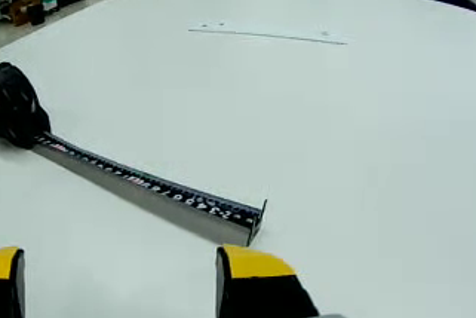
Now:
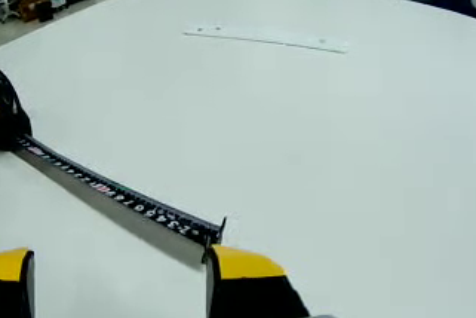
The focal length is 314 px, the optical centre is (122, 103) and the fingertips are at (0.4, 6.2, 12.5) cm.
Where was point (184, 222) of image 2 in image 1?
[225, 207]
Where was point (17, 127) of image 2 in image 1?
[35, 125]
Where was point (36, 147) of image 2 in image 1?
[58, 144]
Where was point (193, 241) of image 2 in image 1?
[237, 224]
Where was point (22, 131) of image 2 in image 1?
[41, 129]
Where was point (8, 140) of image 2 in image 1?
[25, 139]
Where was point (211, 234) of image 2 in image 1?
[253, 216]
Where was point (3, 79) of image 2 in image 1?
[20, 76]
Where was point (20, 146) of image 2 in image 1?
[39, 144]
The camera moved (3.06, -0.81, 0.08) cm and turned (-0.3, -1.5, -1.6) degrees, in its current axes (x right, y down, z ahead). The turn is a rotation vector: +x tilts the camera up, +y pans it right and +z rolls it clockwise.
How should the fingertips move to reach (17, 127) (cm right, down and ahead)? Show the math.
Same point in image 1: (35, 125)
Lens distortion: too large to triangulate
Depth ≈ 32.8 cm
Right of the camera ≈ -11.5 cm
Down from the camera ≈ 2.5 cm
From the fingertips = (right, down, depth) − fingertips = (-11.5, 2.5, 32.8) − (0.4, 6.2, 12.5) = (-11.9, -3.7, 20.3) cm
Between the fingers? no
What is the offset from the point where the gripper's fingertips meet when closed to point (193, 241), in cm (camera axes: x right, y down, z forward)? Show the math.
Same point in image 1: (237, 224)
Lens distortion: too large to triangulate
Depth ≈ 17.6 cm
Right of the camera ≈ 4.4 cm
Down from the camera ≈ 8.4 cm
From the fingertips = (right, down, depth) − fingertips = (4.4, 8.4, 17.6) − (0.4, 6.2, 12.5) = (4.0, 2.2, 5.1) cm
Between the fingers? no
